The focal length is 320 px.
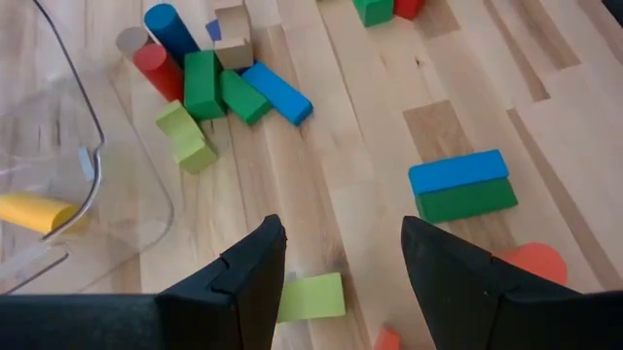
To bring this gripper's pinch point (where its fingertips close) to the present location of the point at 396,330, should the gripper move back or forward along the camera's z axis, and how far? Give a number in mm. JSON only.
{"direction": "forward", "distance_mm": 130}

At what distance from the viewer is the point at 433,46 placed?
321mm

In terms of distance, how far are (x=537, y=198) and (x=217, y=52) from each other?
1.014 ft

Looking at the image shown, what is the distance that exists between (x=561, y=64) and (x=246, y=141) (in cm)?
31.1

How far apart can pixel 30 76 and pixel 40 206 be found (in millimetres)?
193

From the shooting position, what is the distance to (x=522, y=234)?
25.3 cm

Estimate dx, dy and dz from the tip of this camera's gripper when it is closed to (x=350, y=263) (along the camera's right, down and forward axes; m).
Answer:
(0.020, 0.051, 0.149)

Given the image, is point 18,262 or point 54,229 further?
point 18,262

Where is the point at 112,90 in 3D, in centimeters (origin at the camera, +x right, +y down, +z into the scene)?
(-22.1, -9.6, 34.1)

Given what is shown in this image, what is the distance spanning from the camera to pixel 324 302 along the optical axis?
9.15 inches

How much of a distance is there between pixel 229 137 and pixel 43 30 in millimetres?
294

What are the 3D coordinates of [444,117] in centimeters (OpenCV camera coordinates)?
(12.1, -5.7, 29.4)

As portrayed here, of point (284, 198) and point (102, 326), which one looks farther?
point (284, 198)

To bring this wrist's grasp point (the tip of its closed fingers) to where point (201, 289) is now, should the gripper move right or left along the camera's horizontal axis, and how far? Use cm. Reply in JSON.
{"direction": "left", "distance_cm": 3.1}

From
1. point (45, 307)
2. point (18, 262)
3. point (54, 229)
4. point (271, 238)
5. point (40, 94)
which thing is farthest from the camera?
point (40, 94)

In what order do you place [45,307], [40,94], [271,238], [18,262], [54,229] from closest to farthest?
1. [45,307]
2. [271,238]
3. [54,229]
4. [18,262]
5. [40,94]

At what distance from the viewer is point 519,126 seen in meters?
0.283

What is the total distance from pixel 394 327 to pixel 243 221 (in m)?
0.151

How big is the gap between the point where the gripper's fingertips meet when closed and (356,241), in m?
0.160

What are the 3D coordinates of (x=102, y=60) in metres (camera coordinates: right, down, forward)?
(-0.242, -0.135, 0.357)

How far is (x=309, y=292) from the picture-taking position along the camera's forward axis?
0.240m

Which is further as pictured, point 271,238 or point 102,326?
point 271,238

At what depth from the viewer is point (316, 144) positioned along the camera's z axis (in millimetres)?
297

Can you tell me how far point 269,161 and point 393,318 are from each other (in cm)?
17.0

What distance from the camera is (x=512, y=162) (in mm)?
273

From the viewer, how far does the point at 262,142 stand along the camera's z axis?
0.995 feet

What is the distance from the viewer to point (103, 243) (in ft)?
0.933
